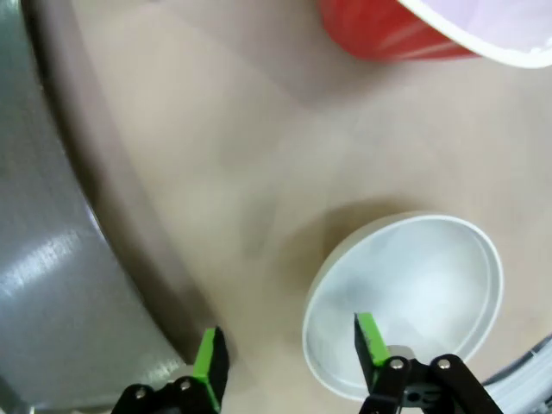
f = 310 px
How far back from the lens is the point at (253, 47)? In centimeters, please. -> 14.7
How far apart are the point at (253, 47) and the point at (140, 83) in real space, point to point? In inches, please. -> 2.4
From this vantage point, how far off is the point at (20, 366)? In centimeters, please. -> 17.5
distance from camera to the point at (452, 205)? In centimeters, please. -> 18.6
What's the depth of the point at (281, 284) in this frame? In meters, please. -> 0.185
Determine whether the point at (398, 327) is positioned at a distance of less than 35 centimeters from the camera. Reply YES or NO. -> YES
